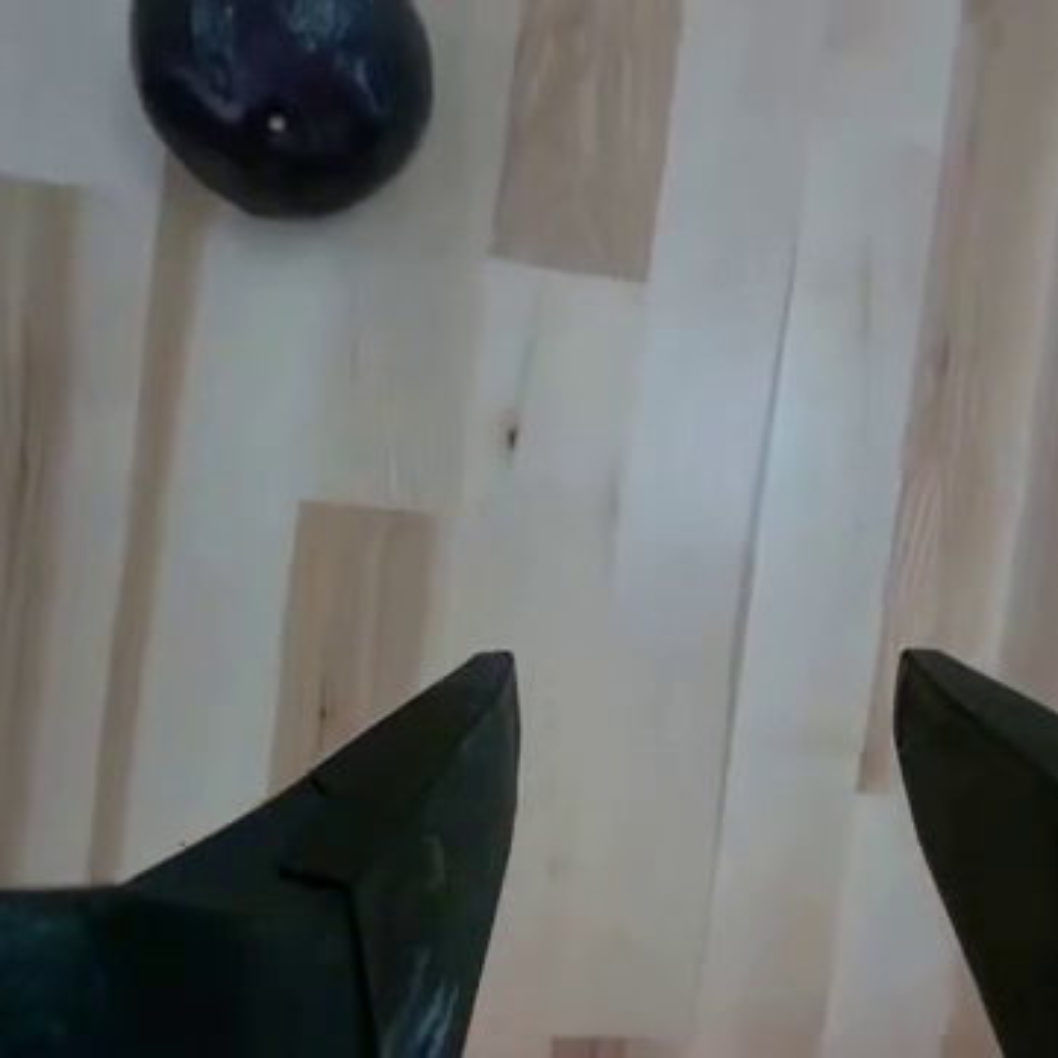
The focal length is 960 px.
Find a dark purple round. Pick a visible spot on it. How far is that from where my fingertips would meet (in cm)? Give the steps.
Where the fingertips would meet: pixel (712, 697), depth ≈ 10.9 cm
Dark purple round: pixel (286, 83), depth ≈ 20.6 cm
Ahead = object depth - fingertip depth = 20.6 - 10.9 = 9.7 cm
Right of the fingertips ≈ -8.3 cm
Down from the fingertips ≈ -11.6 cm
Straight-line distance = √(ahead² + right² + down²) = √(9.7² + (-8.3)² + (-11.6)²) = 17.2 cm
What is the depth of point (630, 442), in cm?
27.9
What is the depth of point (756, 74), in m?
0.281
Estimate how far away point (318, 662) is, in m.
0.265
